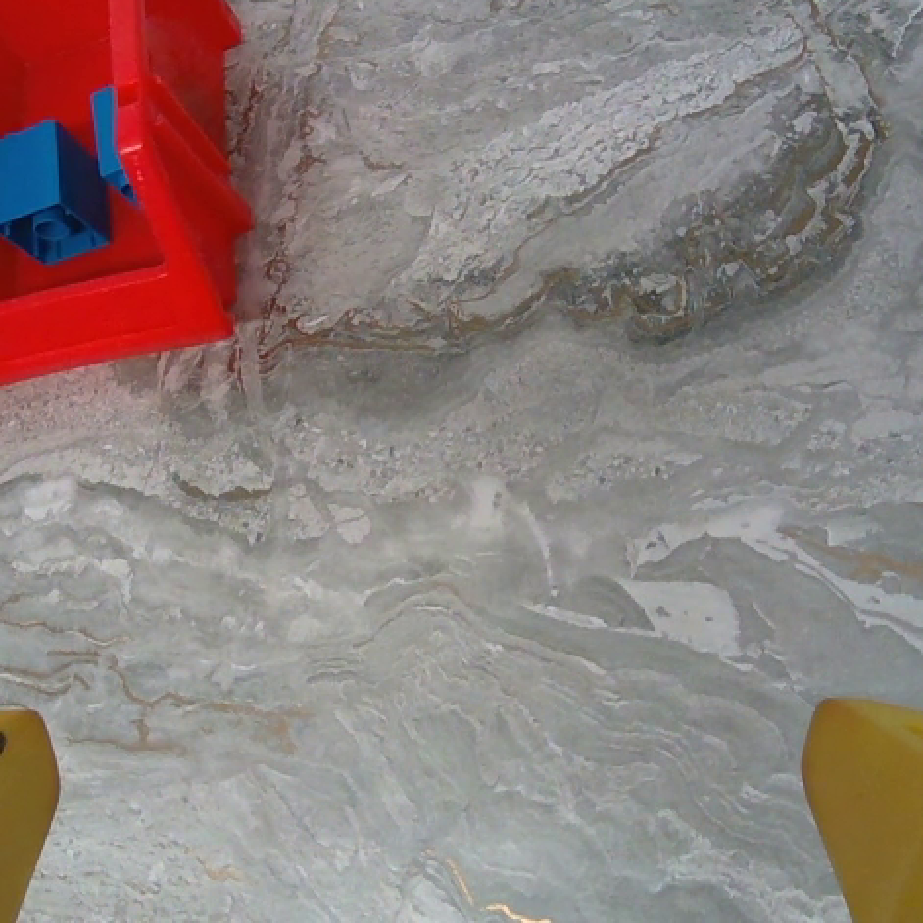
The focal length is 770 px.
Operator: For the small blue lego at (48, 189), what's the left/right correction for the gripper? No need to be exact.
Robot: Roughly 0.14 m left.
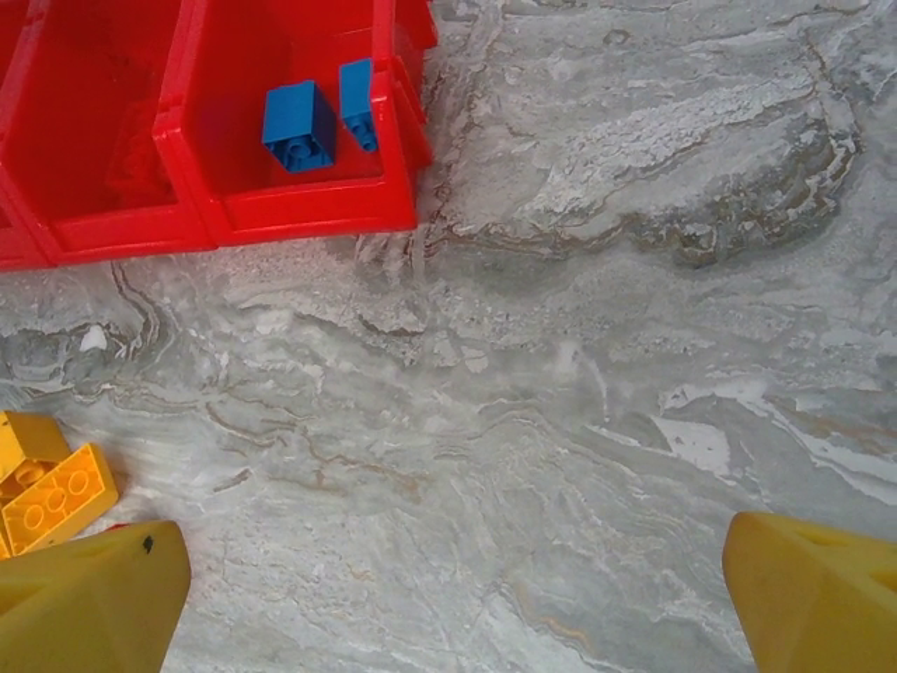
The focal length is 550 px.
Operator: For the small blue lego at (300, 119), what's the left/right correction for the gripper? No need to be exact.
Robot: Roughly 0.09 m left.
